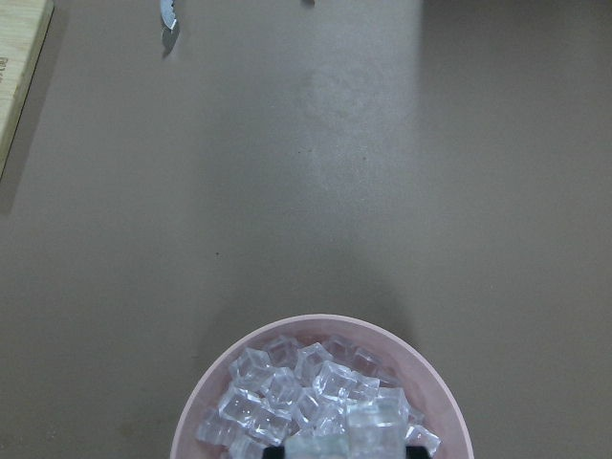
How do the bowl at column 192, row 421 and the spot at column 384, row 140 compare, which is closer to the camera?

the bowl at column 192, row 421

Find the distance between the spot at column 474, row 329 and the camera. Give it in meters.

about 0.403 m

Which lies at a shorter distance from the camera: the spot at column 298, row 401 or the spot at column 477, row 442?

the spot at column 298, row 401

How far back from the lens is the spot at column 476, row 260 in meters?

about 0.419 m

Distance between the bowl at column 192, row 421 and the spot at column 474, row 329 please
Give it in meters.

about 0.255 m

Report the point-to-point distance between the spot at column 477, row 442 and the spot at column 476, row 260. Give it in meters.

about 0.159 m

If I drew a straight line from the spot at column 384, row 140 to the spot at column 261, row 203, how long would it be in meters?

about 0.141 m

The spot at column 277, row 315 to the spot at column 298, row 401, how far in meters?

about 0.099 m

